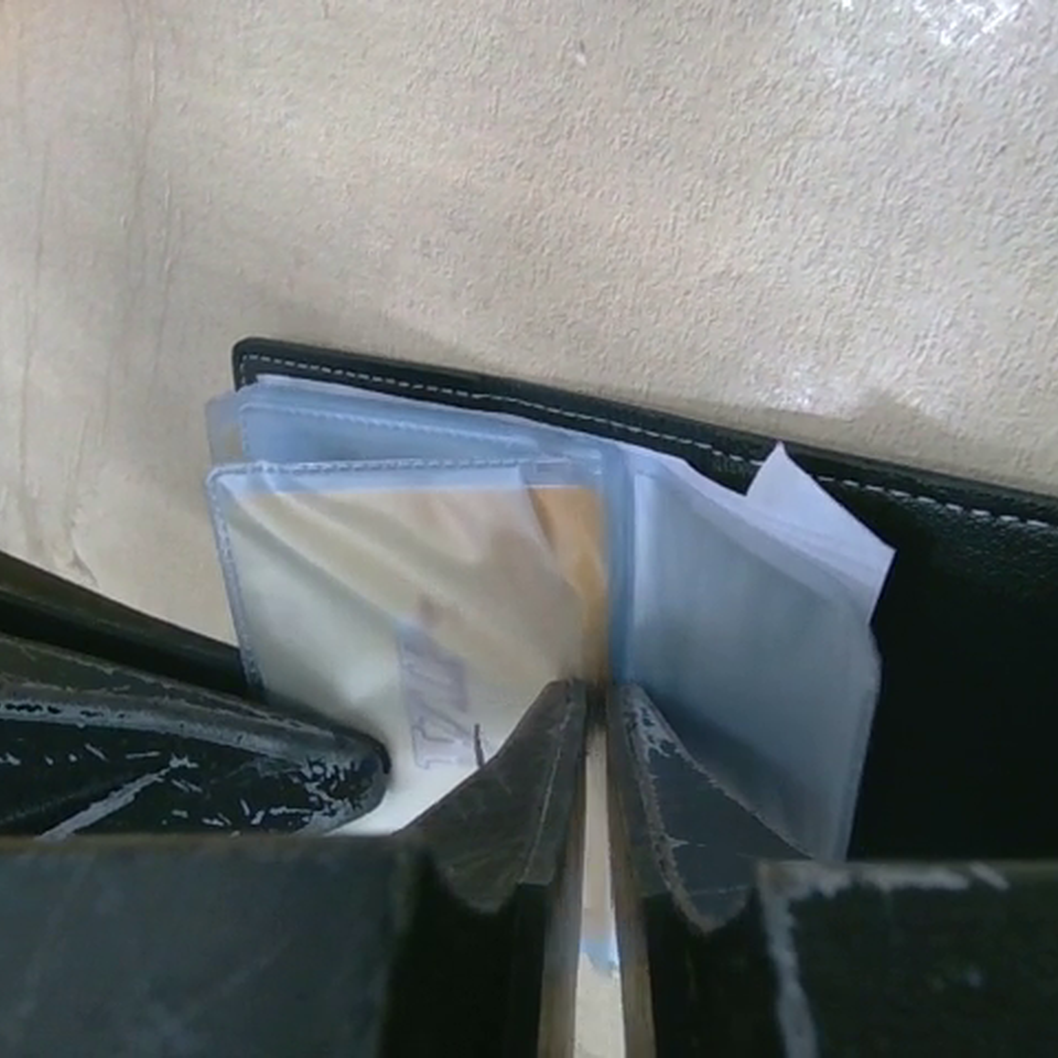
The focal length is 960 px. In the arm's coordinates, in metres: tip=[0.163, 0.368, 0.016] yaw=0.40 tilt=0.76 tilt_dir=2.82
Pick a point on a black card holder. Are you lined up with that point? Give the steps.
Black card holder: pixel (1045, 607)
Spot straight below the gripper: (628, 692)
Gap right in the picture ≈ 0.059 m
Gap up in the picture ≈ 0.032 m
Picture right, in the arm's axes = (cos(yaw), sin(yaw)) = (cos(0.40), sin(0.40)) = (0.921, 0.389)
Picture up, in the arm's axes = (-sin(yaw), cos(yaw)) = (-0.389, 0.921)
Move = gap right × picture right + gap up × picture up = 0.059 × (0.921, 0.389) + 0.032 × (-0.389, 0.921) = (0.042, 0.052) m
New position = tip + move = (0.163, 0.368) + (0.042, 0.052) = (0.205, 0.420) m
Length of the move = √(0.042² + 0.052²) = 0.067 m
Lined up (within 0.02 m)? 0.067 ≥ 0.02, so no
